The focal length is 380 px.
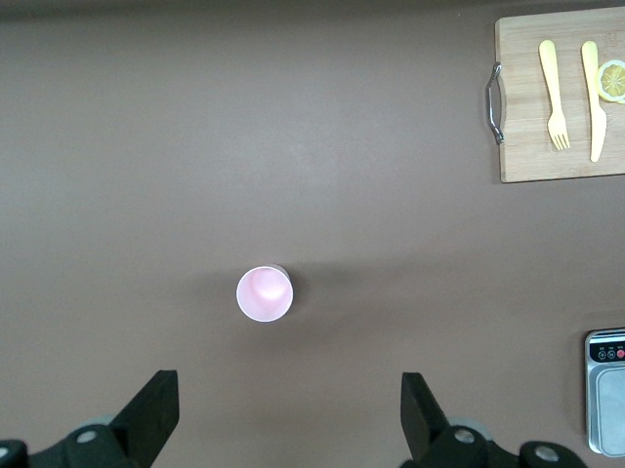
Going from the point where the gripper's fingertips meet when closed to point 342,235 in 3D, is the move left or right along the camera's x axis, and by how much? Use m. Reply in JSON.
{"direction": "right", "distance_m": 0.052}

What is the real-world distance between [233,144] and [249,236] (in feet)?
0.466

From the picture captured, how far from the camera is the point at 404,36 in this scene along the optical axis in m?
0.563

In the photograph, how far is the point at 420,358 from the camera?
0.608 m

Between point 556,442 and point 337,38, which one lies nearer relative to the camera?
point 337,38

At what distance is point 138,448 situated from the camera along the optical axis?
11.8 centimetres

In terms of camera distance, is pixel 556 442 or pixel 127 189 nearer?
pixel 127 189

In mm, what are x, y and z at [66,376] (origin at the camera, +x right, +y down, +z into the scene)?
(-402, 224, 606)

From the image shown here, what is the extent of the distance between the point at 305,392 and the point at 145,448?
52.3cm

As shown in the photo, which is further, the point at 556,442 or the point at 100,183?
the point at 556,442

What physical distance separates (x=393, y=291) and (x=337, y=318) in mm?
98

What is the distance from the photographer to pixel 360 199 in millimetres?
584

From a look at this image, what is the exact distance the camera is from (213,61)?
564 mm

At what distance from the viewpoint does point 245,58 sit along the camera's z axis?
0.564 meters

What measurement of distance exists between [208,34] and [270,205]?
270mm

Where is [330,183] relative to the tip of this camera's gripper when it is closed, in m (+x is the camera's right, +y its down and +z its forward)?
(0.033, -0.146, 0.418)

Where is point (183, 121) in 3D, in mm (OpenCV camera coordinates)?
(-201, -178, 571)

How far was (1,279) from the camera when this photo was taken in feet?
1.938

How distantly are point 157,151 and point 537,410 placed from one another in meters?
0.737

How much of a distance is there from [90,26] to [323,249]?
0.482 meters

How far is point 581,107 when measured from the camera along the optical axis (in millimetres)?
566

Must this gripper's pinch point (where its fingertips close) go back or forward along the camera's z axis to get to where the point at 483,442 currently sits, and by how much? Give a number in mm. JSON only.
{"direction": "back", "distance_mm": 62}

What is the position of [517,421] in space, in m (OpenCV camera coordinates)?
(0.332, 0.303, 0.619)

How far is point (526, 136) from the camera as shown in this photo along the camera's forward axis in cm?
57.0

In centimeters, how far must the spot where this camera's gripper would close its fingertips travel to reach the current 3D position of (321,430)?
51.9
